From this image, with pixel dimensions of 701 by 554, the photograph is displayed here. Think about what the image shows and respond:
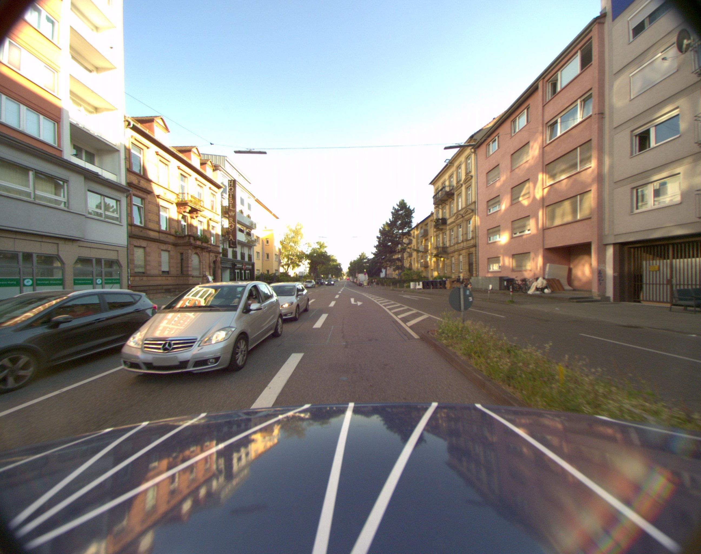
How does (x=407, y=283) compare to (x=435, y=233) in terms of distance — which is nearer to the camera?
(x=407, y=283)

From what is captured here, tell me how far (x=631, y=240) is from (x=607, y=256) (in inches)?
58.0

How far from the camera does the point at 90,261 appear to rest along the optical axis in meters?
15.5

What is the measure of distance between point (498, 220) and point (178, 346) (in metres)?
26.1

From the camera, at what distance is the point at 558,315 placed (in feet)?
35.9

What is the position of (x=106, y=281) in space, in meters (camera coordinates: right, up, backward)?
(-15.99, -0.09, -16.05)

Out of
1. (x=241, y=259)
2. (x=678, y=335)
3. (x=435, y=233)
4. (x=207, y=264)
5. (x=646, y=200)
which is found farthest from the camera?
(x=435, y=233)

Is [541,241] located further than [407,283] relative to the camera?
No

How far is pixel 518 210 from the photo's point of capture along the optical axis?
66.7 feet

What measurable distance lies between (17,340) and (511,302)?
704 inches

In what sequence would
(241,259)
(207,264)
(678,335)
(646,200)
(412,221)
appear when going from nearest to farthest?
(678,335), (646,200), (207,264), (241,259), (412,221)

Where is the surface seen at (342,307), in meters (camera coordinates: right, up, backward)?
(-0.52, -1.60, -13.96)

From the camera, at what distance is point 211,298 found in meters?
5.09

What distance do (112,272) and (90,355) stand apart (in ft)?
52.7

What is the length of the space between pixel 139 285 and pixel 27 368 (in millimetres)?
18337

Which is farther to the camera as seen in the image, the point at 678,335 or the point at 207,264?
the point at 207,264

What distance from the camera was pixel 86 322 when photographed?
16.6 feet

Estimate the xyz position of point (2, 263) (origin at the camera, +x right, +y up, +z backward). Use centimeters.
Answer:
(-1640, 77, -1157)

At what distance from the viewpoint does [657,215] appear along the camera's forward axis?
11083mm

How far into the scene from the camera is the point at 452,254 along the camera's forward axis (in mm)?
33185

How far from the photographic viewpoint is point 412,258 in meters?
53.3

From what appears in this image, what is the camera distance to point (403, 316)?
1060 centimetres

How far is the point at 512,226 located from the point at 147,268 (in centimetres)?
3019
